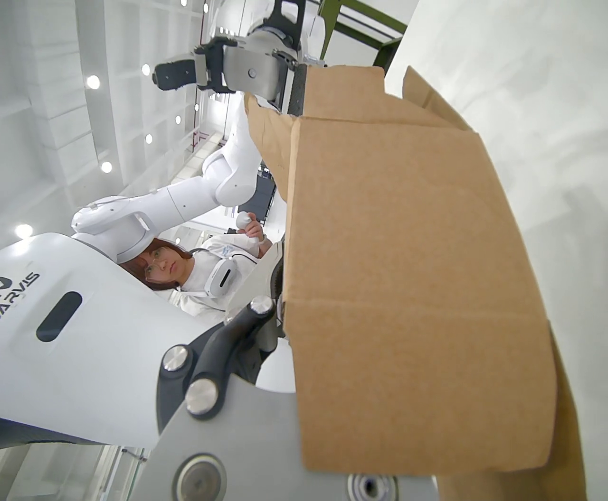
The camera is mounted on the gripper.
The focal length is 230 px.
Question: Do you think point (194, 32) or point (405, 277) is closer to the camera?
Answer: Point (405, 277)

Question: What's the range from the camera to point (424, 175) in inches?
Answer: 3.0 inches

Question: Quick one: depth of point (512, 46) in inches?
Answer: 8.4 inches

